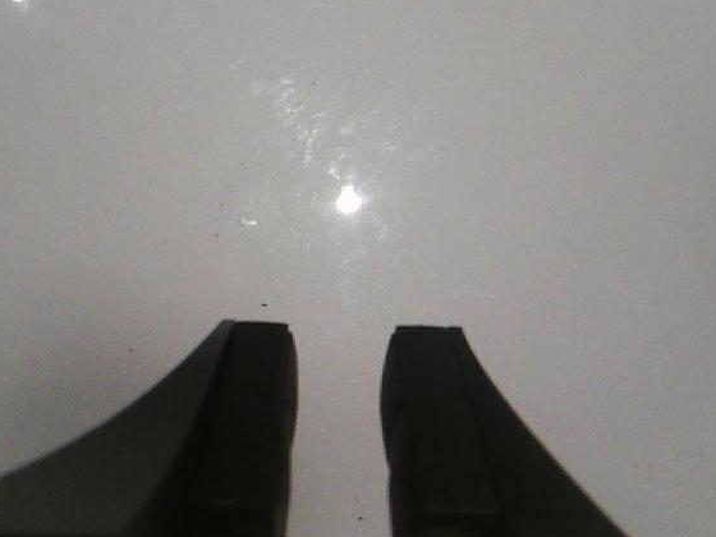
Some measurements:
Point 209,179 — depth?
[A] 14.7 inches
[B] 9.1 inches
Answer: [A] 14.7 inches
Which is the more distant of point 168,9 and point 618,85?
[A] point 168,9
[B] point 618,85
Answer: [A] point 168,9
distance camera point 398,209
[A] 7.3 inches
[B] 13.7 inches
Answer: [B] 13.7 inches
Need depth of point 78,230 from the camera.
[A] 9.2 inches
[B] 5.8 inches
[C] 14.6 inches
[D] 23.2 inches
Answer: [C] 14.6 inches
